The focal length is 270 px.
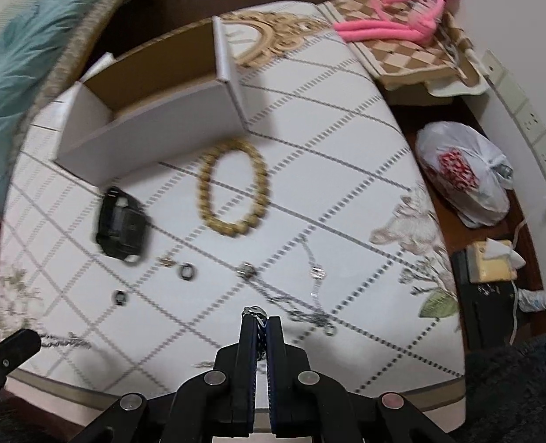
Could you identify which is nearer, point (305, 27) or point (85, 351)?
point (85, 351)

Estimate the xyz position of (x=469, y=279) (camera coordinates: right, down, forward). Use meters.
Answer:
(0.486, 0.124, 0.528)

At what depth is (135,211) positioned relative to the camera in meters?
0.213

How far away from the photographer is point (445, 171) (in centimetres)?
51.4

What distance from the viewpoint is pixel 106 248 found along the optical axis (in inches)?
7.74

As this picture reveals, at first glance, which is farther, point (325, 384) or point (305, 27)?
point (305, 27)

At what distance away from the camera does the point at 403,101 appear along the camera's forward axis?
2.041 ft

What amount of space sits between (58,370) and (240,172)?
0.290m

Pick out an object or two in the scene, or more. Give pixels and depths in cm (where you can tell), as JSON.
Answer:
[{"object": "heavier curb chain", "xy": [256, 311]}, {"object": "box", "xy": [157, 132], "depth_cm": 20.7}]

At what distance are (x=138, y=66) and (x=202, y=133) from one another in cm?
13.8

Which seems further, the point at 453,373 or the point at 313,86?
the point at 313,86

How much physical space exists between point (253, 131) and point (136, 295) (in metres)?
0.179

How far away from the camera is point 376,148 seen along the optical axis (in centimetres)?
21.6

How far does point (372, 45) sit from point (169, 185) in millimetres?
674

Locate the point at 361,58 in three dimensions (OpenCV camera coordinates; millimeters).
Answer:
(228, -426, 583)

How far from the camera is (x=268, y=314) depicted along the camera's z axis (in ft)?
0.609

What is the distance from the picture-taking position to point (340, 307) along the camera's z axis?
0.589 ft

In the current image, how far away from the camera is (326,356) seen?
0.556 feet
